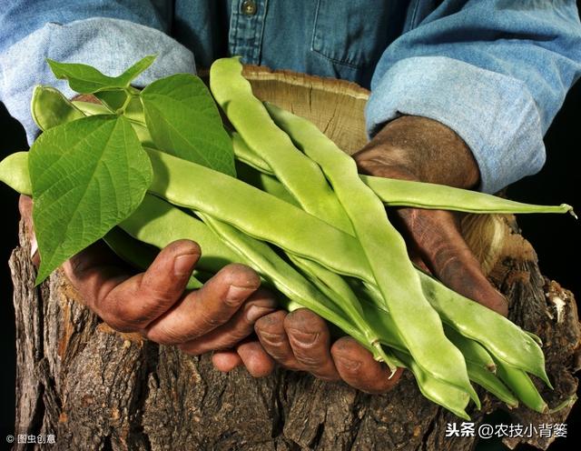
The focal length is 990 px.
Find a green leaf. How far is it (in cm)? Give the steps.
Location: (84, 185)
Edge pixels: (37, 281), (119, 117)
Size in pixels = √((119 − 37)² + (281 − 117)²) = 183 px
True size ≈ 8.3 cm
Depth = focal length × true size ÷ size in pixels = 990 × 8.3 ÷ 183 = 44.9 cm
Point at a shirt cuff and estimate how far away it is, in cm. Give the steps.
Location: (466, 113)
Edge pixels: (384, 73), (544, 151)
Size in pixels = √((544 − 384)² + (151 − 73)²) = 178 px
True size ≈ 11.5 cm
Depth = focal length × true size ÷ size in pixels = 990 × 11.5 ÷ 178 = 64.0 cm
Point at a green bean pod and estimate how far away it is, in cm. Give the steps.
Location: (418, 191)
Edge pixels: (235, 153), (576, 215)
Size in pixels = √((576 − 235)² + (215 − 153)²) = 347 px
True size ≈ 17.1 cm
Depth = focal length × true size ÷ size in pixels = 990 × 17.1 ÷ 347 = 48.8 cm
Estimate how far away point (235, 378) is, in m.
0.56
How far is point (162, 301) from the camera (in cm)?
45.3
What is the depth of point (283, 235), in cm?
45.3
